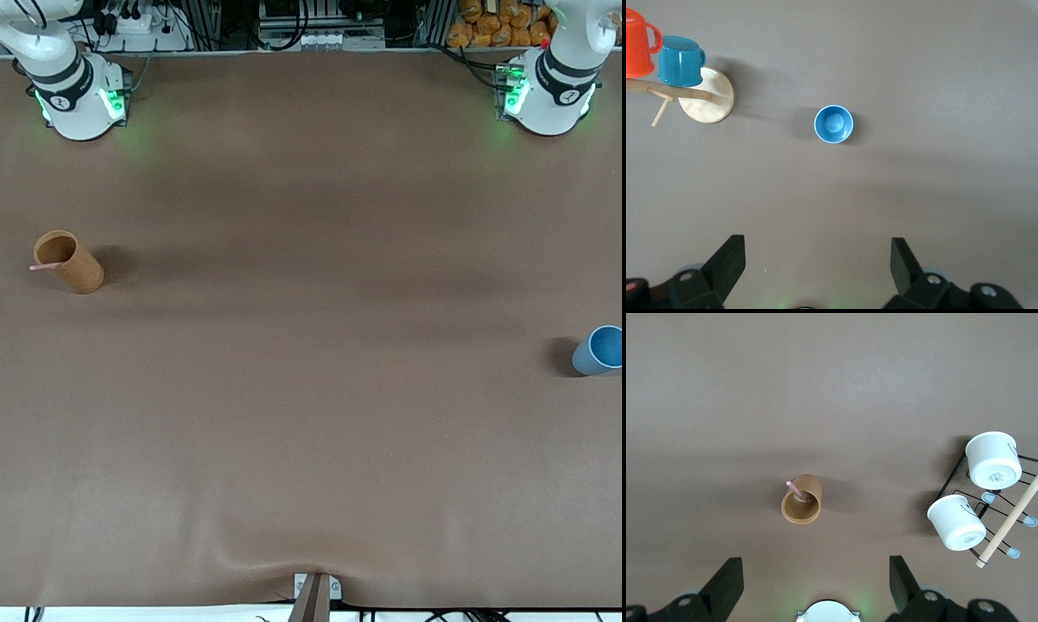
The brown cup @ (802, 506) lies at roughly 61cm from the camera.
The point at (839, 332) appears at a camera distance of 56cm.
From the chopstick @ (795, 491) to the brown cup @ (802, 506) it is 11cm.
